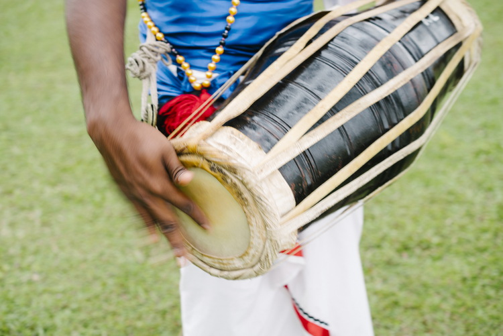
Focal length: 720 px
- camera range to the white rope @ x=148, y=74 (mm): 1075
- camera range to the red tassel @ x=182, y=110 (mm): 1099
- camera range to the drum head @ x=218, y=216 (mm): 999
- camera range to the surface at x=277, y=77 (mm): 1036
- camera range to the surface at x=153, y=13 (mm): 1148
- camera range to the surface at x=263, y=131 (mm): 980
